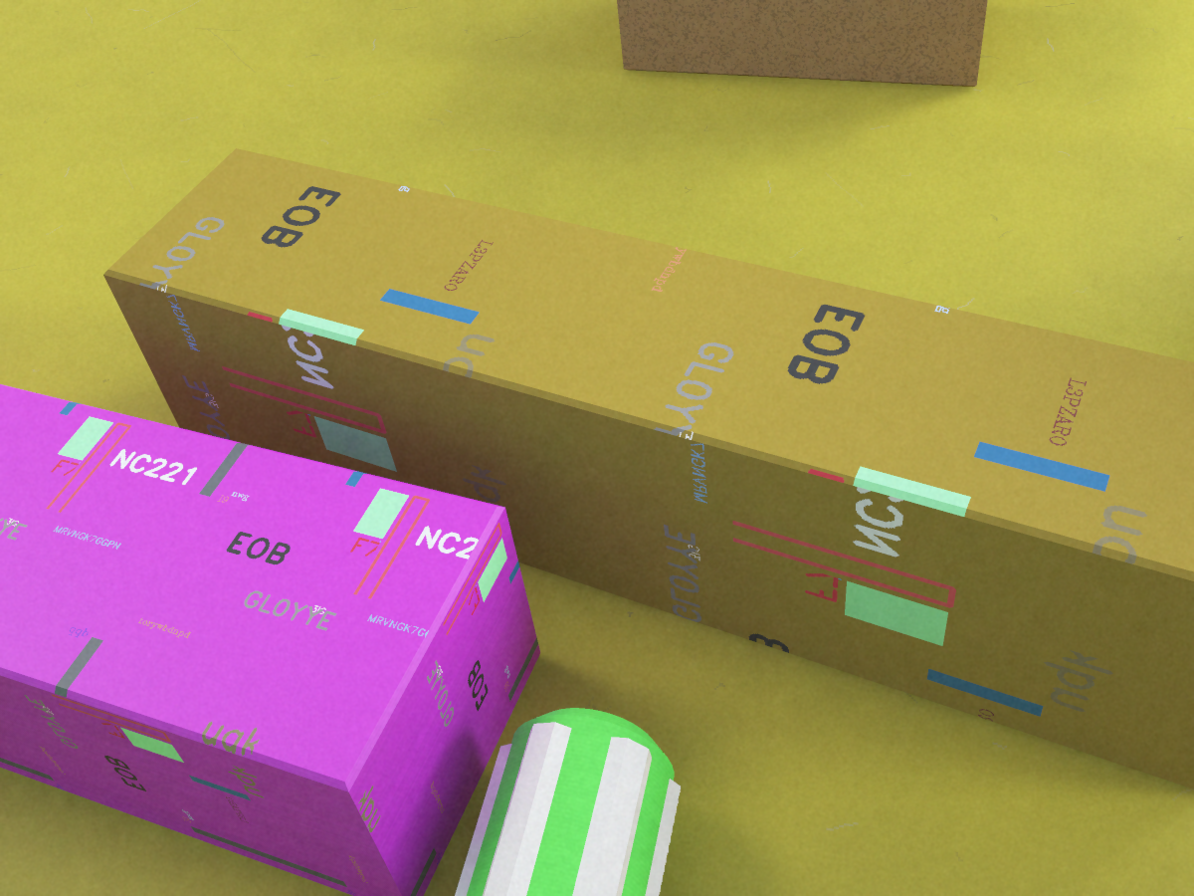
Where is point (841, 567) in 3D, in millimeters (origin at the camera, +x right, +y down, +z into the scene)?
(36, 17, 188)

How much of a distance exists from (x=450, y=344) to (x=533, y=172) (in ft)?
0.39

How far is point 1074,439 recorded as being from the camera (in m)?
0.17

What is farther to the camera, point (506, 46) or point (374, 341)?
point (506, 46)

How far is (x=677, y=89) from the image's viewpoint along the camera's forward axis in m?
0.33

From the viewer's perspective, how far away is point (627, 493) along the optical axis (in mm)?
199

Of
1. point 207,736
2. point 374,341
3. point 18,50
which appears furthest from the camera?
point 18,50

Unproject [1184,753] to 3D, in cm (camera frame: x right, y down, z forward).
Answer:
(8.3, 4.3, 18.3)

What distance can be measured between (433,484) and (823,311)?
7.3 centimetres

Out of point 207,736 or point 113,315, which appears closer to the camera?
point 207,736

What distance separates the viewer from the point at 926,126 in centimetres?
30.5

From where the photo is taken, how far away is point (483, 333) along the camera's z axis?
20.1 cm

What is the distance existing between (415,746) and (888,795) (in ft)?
0.23

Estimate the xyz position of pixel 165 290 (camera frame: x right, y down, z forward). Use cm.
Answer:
(-7.3, -2.7, 21.8)

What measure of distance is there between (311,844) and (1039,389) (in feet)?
0.39

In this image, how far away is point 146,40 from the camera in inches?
14.66

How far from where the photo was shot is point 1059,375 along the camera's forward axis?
183 millimetres

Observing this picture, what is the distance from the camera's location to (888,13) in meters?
0.30

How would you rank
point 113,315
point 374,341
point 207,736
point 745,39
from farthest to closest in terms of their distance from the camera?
point 745,39 → point 113,315 → point 374,341 → point 207,736

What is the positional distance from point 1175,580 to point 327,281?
0.444ft

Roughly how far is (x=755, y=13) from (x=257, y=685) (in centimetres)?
21.4

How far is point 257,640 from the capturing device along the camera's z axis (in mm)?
176

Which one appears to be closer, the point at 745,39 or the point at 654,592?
the point at 654,592
